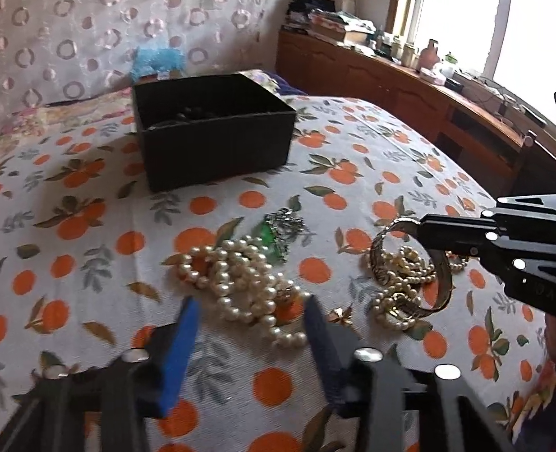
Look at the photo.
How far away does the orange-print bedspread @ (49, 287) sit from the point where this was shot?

13 centimetres

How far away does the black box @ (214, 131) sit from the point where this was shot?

19 centimetres

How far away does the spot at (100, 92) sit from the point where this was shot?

150 centimetres

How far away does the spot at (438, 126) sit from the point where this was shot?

113 centimetres

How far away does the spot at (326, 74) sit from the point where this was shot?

165 centimetres

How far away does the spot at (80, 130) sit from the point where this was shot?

27 centimetres

